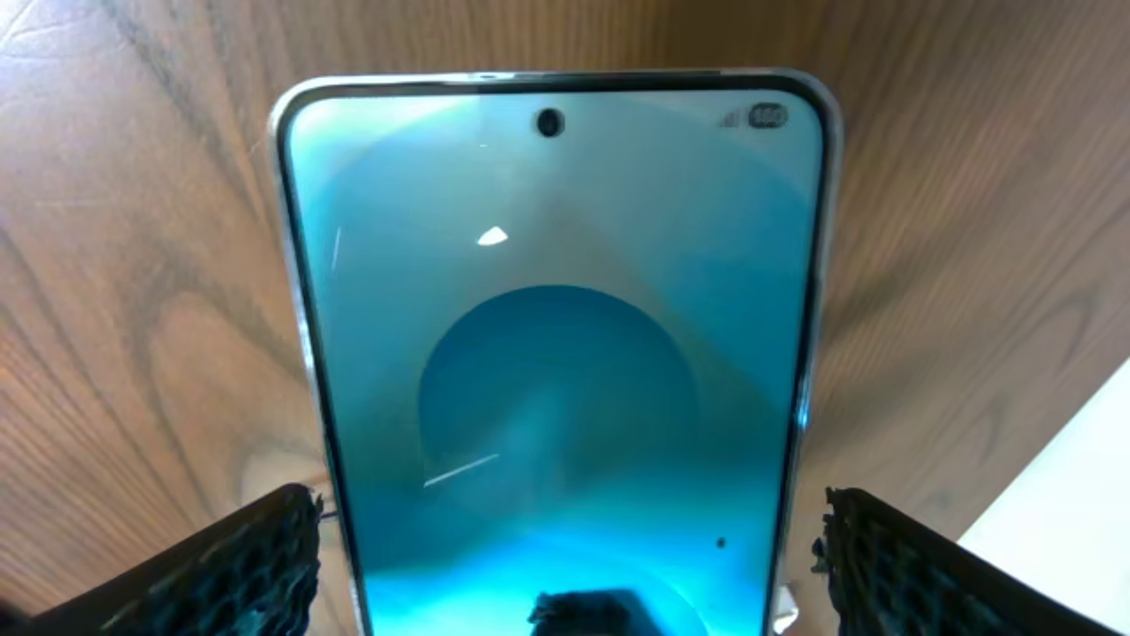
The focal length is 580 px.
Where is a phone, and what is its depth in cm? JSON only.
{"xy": [558, 227], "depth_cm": 7.1}
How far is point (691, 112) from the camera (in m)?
0.066
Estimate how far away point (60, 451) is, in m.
0.240
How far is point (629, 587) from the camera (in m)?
0.090
